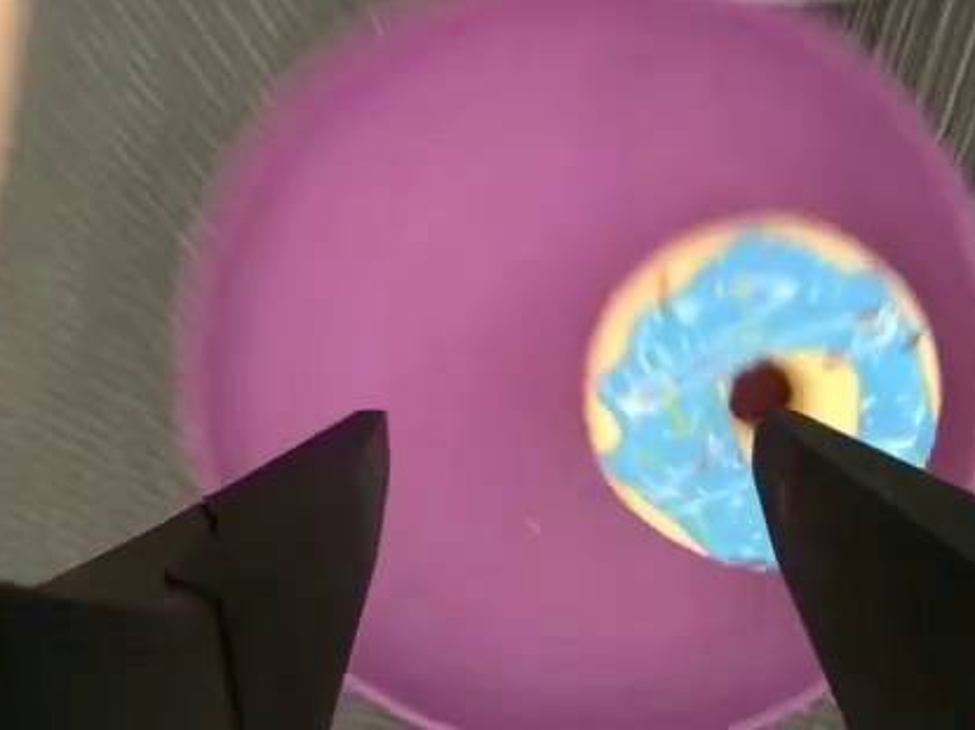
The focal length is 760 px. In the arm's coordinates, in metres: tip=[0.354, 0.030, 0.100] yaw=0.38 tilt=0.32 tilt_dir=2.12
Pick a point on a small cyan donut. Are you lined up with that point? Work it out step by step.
Small cyan donut: at (762, 296)
Going straight down, the gripper lands at: (567, 376)
Offset right in the image ≈ 0.042 m
Offset up in the image ≈ 0.022 m
Image right, in the arm's axes = (cos(yaw), sin(yaw)) = (cos(0.38), sin(0.38)) = (0.929, 0.371)
Image up, in the arm's axes = (-sin(yaw), cos(yaw)) = (-0.371, 0.929)
Move = offset right × image right + offset up × image up = 0.042 × (0.929, 0.371) + 0.022 × (-0.371, 0.929) = (0.031, 0.036) m
New position = tip + move = (0.354, 0.030) + (0.031, 0.036) = (0.385, 0.066) m
Length of the move = √(0.031² + 0.036²) = 0.048 m
Lined up (within 0.02 m)? 0.048 ≥ 0.02, so no
